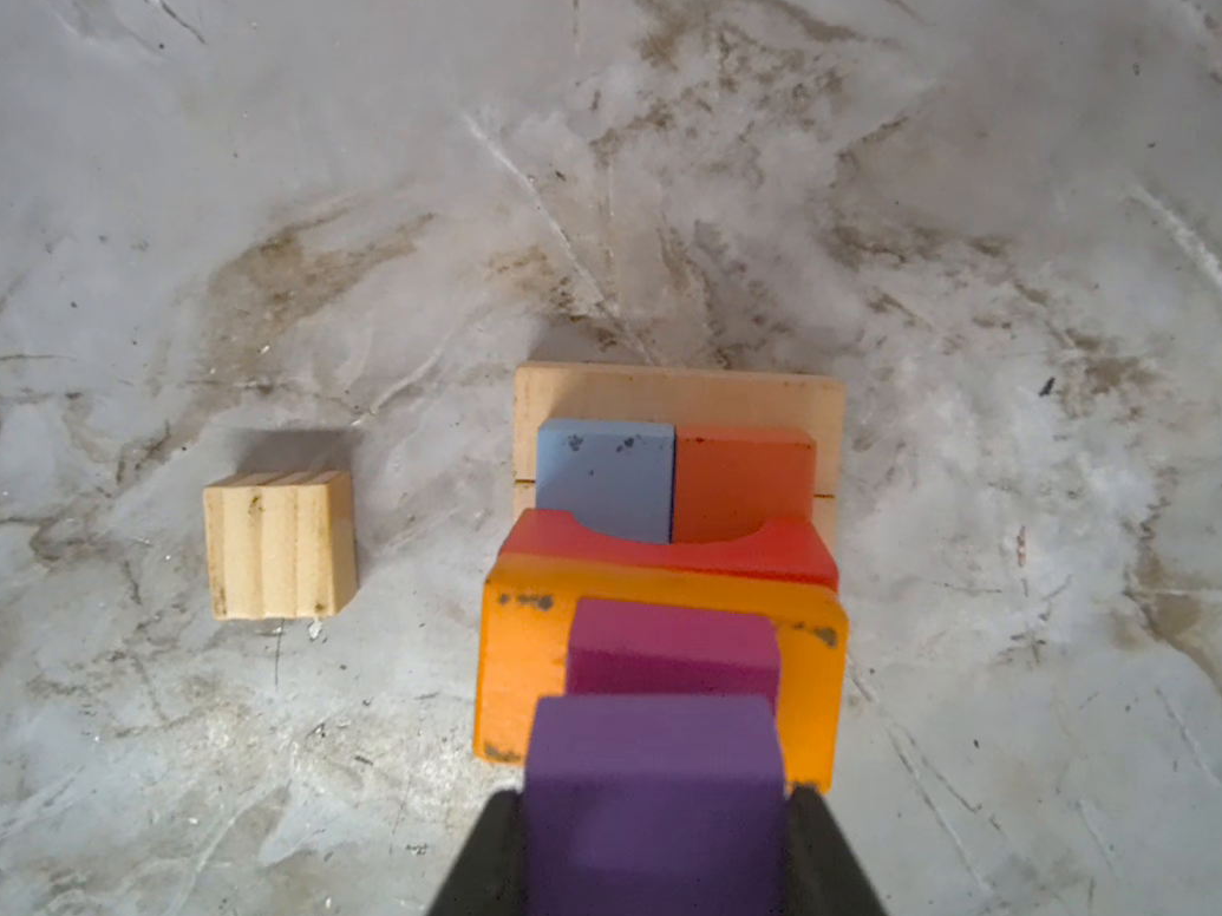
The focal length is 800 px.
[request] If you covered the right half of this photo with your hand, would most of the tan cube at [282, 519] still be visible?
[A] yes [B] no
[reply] A
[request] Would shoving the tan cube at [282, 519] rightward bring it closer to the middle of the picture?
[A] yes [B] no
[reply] A
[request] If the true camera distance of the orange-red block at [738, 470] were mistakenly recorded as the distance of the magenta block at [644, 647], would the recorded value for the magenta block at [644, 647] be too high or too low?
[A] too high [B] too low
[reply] A
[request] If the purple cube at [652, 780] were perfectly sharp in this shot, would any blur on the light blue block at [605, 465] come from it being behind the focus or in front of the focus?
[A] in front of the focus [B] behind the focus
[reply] B
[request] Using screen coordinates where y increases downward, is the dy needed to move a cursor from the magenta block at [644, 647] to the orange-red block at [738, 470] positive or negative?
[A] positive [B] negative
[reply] B
